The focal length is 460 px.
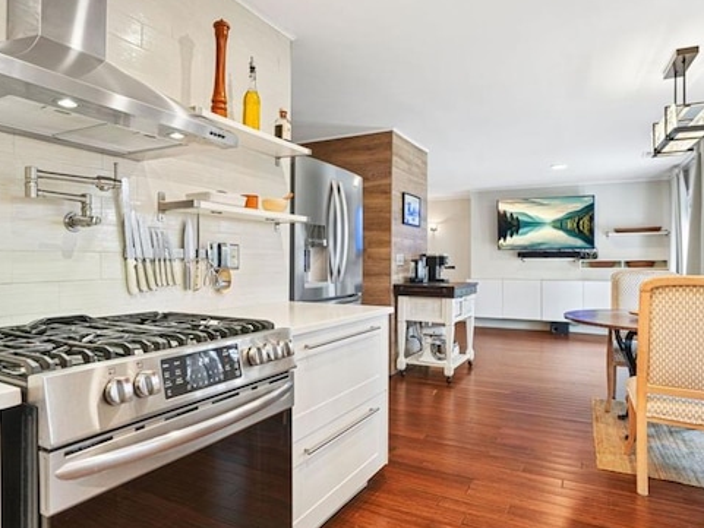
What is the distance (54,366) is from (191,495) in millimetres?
508

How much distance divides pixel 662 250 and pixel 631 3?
19.6 feet

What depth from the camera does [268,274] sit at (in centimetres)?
249

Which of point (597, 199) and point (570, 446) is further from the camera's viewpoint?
point (597, 199)

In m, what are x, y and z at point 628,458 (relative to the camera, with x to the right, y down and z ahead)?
(1.58, 1.12, 2.67)

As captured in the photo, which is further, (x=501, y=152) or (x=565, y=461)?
(x=501, y=152)

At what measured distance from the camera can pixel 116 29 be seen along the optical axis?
1.72 metres

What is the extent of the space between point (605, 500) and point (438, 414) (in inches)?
52.8

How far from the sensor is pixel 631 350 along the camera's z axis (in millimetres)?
3295

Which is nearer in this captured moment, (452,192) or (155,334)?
(155,334)

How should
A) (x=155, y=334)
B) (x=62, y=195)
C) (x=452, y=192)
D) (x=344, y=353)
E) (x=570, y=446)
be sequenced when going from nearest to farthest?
(x=155, y=334)
(x=62, y=195)
(x=344, y=353)
(x=570, y=446)
(x=452, y=192)

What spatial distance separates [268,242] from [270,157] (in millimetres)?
476

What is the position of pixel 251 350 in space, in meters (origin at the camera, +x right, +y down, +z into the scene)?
(-0.30, 0.26, 1.37)

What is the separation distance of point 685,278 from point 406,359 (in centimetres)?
285

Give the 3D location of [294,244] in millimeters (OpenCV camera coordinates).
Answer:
(-398, -130, 3180)

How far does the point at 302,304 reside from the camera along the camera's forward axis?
97.0 inches

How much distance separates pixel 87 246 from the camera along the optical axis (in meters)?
1.61

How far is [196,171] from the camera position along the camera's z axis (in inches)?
81.0

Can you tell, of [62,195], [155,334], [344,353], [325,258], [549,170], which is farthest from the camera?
[549,170]

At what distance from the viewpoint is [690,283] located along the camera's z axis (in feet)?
7.05

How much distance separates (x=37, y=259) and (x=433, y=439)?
94.8 inches

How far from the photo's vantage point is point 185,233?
198 centimetres

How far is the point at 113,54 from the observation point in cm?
171
